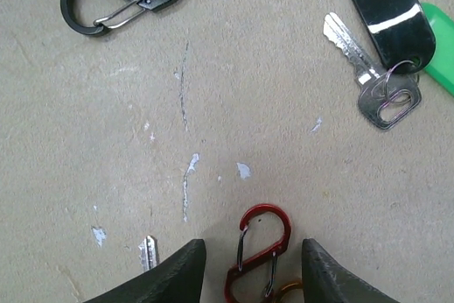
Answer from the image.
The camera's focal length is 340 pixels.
Horizontally in the image, the black clip at (146, 2) is, relative to the red clip at (270, 254), to the left.
The black clip at (146, 2) is the target; the vertical direction the red clip at (270, 254) needs to travel in the image is up.
